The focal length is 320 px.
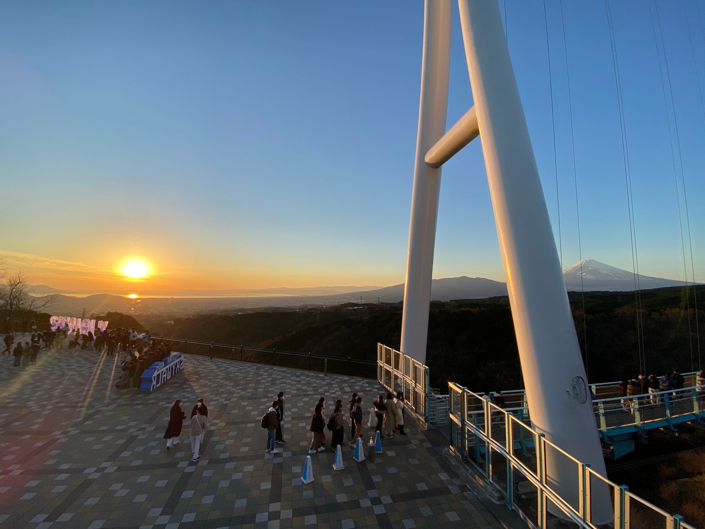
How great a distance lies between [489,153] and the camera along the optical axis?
23.1ft

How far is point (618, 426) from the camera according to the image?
10328 mm

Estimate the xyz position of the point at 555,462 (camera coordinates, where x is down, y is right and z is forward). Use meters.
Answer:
(3.48, 3.59, 5.64)

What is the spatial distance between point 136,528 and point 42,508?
212 cm

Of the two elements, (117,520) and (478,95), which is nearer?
(117,520)

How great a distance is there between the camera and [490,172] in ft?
23.0

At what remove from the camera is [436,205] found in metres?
12.4

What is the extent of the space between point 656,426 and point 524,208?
33.8ft

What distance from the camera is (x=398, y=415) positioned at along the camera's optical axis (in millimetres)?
9219

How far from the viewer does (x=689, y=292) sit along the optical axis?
1682 inches

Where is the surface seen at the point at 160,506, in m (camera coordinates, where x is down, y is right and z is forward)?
(4.62, -3.66, 6.11)

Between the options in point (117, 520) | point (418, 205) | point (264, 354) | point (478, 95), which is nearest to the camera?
point (117, 520)

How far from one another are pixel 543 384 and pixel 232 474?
6.85 meters

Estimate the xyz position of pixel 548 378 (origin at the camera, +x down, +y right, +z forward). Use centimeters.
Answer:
(213, 367, 598)

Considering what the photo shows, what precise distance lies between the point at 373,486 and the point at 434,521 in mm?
1473

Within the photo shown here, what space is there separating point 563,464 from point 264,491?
571cm

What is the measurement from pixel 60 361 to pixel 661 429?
27587mm

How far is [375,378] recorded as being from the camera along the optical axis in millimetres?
16031

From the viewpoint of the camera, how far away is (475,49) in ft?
24.4

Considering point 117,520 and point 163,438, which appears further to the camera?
point 163,438

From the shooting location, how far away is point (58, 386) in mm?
13250

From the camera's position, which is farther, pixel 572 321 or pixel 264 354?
pixel 264 354

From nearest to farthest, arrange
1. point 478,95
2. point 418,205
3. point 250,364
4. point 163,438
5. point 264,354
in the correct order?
point 478,95 < point 163,438 < point 418,205 < point 250,364 < point 264,354
